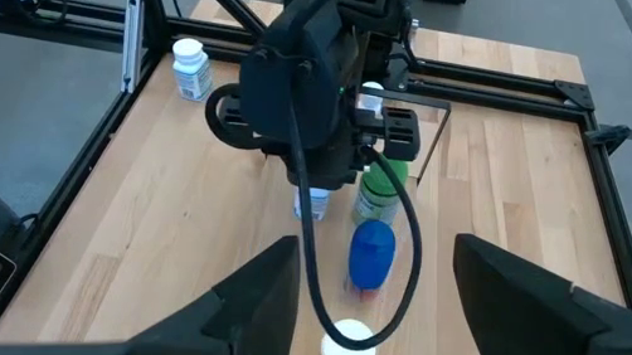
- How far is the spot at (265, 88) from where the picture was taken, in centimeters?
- around 24.1cm
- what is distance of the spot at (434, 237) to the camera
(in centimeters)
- around 53.1cm
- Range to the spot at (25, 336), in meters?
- around 0.445m
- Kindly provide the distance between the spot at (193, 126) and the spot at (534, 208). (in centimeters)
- around 51.4cm
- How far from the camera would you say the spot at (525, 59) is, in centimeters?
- around 74.8cm
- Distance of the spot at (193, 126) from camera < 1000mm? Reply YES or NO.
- YES
